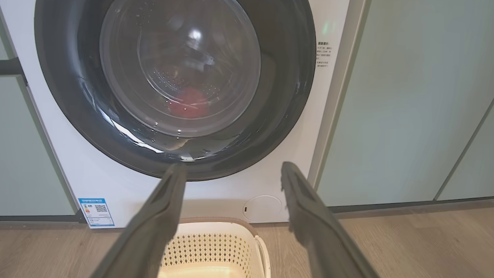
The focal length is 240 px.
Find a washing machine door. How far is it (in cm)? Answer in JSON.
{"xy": [176, 68], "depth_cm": 48.0}
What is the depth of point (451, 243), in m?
0.712
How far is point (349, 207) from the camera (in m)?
0.728
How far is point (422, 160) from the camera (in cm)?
65.2
